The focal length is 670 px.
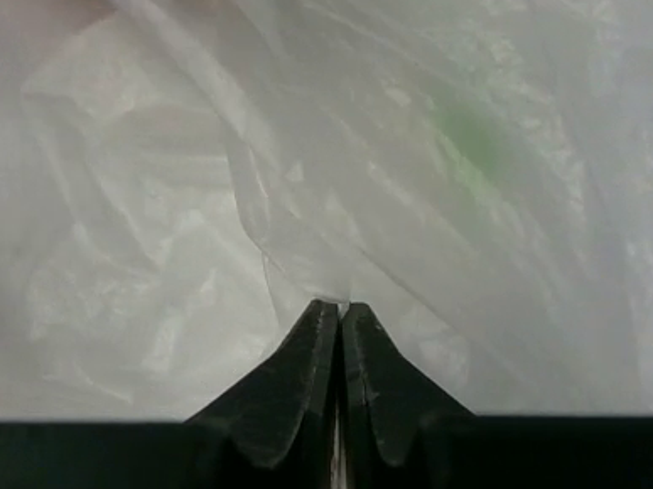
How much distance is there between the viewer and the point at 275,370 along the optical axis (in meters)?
0.100

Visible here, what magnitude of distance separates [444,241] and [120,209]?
9.8cm

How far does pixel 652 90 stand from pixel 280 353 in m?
0.136

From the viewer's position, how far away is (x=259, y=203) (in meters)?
0.199

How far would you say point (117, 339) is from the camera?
0.193m

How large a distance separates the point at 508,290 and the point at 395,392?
102mm

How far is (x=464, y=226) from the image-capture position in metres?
0.191

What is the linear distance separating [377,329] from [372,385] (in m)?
0.029

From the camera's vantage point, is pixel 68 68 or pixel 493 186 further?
pixel 68 68

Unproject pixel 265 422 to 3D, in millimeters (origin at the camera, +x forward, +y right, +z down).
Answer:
(80, -7, 21)

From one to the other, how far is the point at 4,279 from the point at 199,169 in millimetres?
69

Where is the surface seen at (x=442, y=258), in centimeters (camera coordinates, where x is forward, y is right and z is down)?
(19.2, 3.4, 0.4)

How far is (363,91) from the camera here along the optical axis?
0.202 meters

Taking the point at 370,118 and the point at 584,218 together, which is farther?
the point at 370,118

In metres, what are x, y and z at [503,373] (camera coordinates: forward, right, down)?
(0.180, 0.048, 0.035)

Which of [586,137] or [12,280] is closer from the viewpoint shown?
[586,137]

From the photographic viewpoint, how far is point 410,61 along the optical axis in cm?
19.9

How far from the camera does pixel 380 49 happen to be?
0.202 meters

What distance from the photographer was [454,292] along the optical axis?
0.617 ft

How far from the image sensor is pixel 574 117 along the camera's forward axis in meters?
0.183

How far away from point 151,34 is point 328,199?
0.082 m
